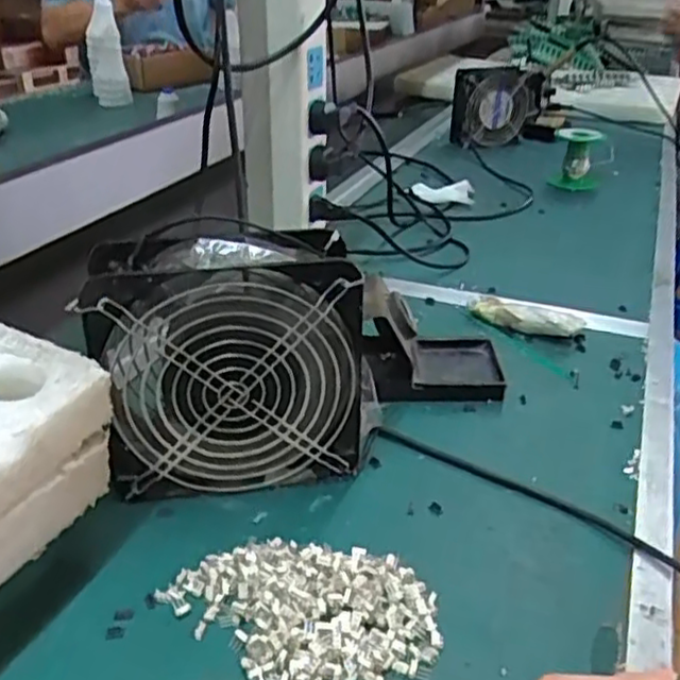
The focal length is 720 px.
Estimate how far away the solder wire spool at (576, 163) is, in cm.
99.1
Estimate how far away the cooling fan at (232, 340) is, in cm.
43.0
